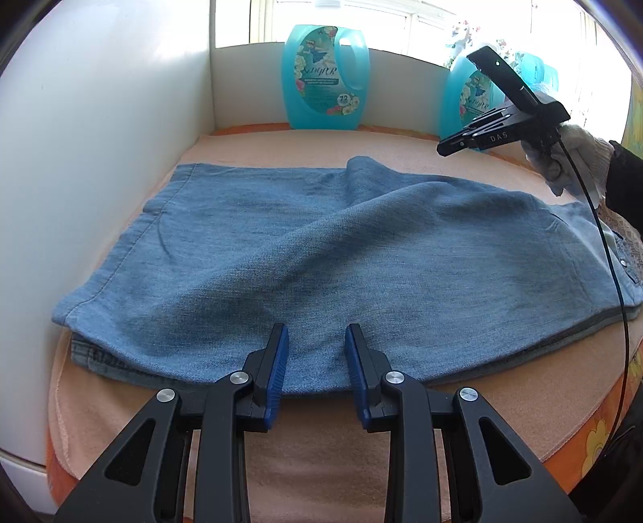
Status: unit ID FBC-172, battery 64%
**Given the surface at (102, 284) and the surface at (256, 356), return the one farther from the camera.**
The surface at (102, 284)

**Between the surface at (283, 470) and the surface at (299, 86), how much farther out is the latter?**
27.0 centimeters

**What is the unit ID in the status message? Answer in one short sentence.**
The unit ID is FBC-172.

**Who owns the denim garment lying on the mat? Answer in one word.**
Unknown

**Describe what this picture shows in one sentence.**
A folded blue denim garment lies on a peach-coloured cloth in front of a black two-fingered gripper, with turquoise plastic bottles near a window and a gloved hand holding a black device at the right.

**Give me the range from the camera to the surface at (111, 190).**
16.7 centimeters

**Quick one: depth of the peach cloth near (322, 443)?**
9.9 centimeters

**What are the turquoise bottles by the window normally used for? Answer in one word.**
Laundry

